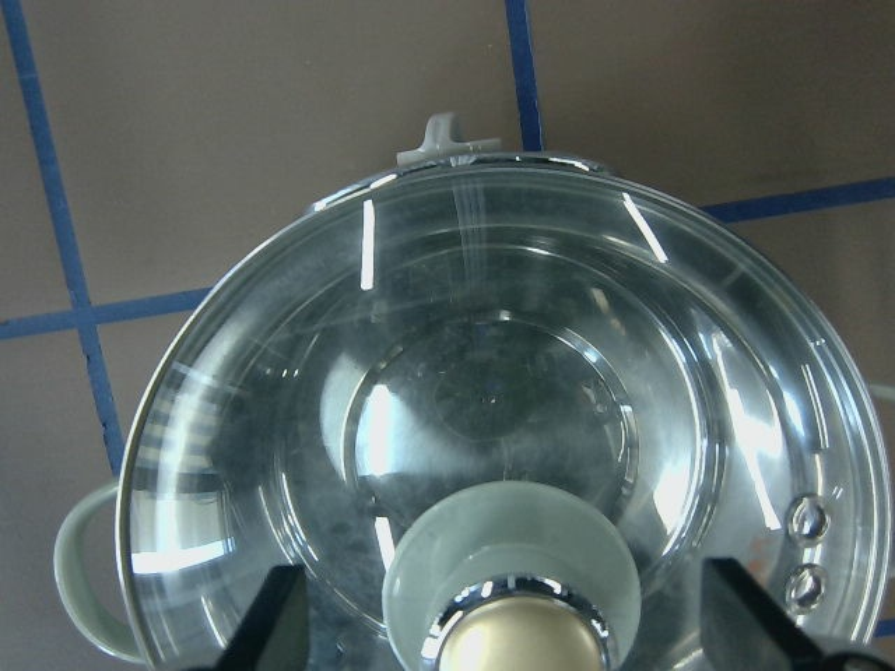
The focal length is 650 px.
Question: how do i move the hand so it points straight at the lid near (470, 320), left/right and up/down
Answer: Left 0.5 centimeters and up 5.6 centimeters.

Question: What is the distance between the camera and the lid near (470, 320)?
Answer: 25.3 centimeters.

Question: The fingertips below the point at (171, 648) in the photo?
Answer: No.

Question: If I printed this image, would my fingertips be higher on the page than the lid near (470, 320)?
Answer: No.

